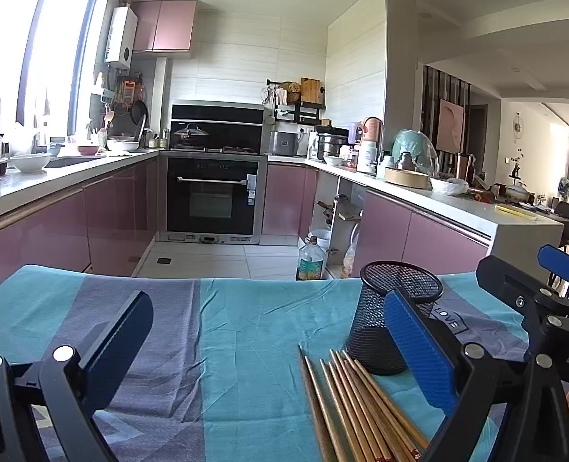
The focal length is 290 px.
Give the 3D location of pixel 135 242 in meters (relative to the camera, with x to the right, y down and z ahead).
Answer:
(-0.939, 0.086, 1.658)

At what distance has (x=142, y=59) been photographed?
7.118 ft

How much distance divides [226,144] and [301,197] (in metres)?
0.82

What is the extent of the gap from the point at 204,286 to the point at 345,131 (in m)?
1.96

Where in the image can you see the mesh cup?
[371, 329]

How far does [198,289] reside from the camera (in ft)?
1.19

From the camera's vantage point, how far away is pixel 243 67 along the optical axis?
246.8 centimetres

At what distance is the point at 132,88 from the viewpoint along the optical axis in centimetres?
215.9

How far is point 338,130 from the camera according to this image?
204.6 centimetres

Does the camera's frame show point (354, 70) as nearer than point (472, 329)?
No

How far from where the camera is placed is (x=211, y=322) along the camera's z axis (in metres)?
0.31

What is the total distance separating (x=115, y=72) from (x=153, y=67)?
1.411 feet

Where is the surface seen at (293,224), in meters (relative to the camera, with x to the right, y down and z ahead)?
(0.080, -0.059, 2.521)

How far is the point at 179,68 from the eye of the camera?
7.682 feet

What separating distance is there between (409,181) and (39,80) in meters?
2.17

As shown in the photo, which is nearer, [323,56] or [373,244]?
[373,244]

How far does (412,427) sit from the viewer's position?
0.610 feet

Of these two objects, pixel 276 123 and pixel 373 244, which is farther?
pixel 276 123
